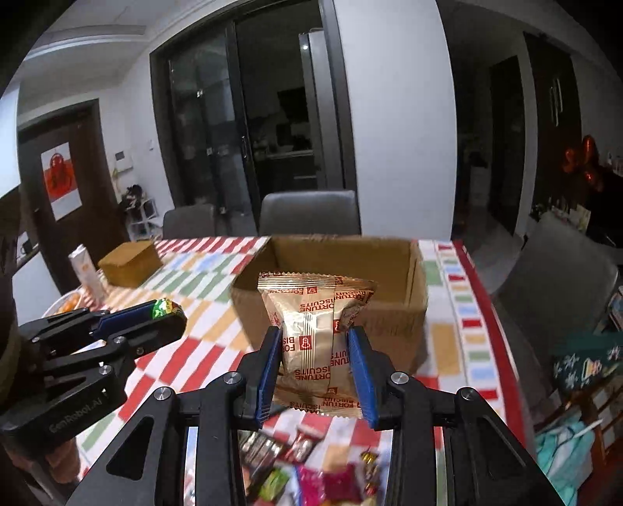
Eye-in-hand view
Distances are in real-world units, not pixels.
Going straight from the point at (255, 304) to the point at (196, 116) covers 6 feet.
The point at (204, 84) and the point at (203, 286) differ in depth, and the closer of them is the point at (203, 286).
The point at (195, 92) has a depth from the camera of 4 feet.
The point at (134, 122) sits 5 feet from the camera.
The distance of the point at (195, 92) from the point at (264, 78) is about 5 feet.
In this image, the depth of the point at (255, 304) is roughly 1 foot.
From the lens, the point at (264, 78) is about 8 feet away.
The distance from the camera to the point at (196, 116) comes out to 5 feet.
